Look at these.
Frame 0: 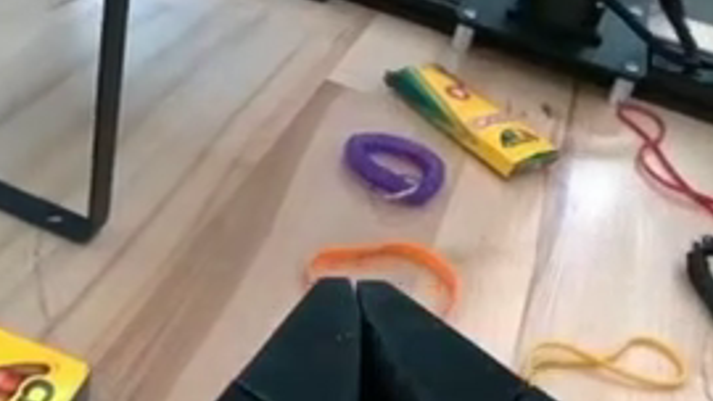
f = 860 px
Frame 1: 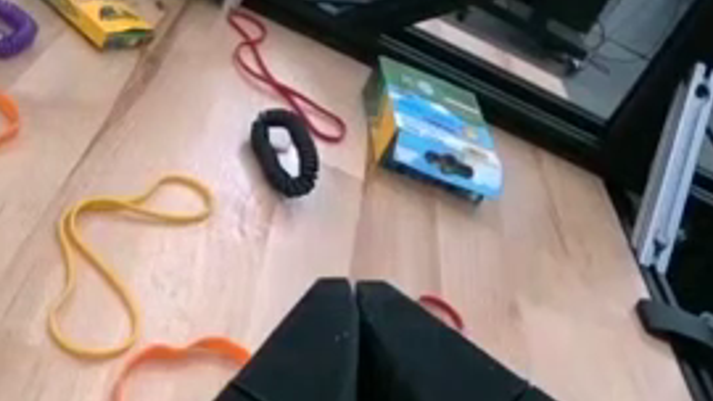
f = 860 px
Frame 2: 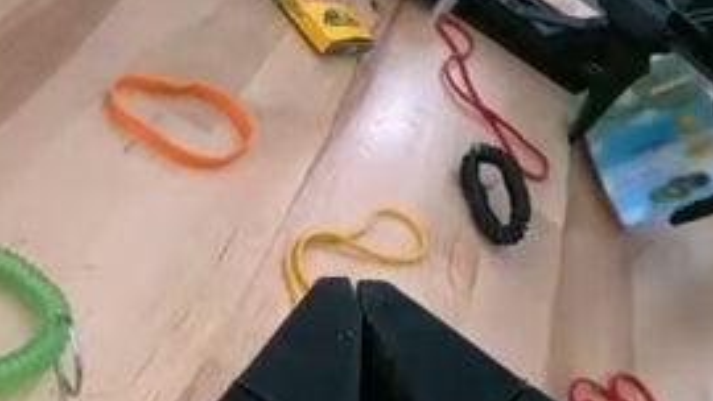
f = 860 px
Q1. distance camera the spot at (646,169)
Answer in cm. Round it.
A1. Estimated at 51cm.

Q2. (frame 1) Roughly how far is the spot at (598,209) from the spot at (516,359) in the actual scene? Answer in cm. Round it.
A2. roughly 23cm

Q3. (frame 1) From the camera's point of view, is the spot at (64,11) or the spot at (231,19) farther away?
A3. It's the spot at (231,19).

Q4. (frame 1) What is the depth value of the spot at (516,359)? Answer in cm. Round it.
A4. Somewhere near 41cm.

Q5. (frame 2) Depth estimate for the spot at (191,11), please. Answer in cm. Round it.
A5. Close to 43cm.

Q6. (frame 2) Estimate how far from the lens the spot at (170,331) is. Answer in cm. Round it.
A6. It's roughly 29cm from the lens.

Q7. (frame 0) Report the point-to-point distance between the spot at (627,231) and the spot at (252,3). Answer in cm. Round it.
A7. They're about 28cm apart.

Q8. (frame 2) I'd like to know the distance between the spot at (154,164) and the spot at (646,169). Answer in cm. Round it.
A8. ~30cm

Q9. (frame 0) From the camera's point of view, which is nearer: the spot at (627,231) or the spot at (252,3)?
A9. The spot at (627,231) sits closer.

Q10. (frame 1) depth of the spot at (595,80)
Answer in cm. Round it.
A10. I'd estimate 377cm.

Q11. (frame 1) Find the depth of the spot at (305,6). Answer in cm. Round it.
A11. It's about 60cm away.

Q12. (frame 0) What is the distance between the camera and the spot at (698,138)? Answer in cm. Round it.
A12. Estimated at 55cm.

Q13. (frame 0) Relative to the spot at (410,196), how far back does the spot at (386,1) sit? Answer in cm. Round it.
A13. The spot at (386,1) sits 17cm further back.

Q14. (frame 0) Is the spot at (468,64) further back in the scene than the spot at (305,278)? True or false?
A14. true

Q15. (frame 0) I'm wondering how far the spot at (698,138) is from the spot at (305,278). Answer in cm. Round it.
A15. approx 31cm

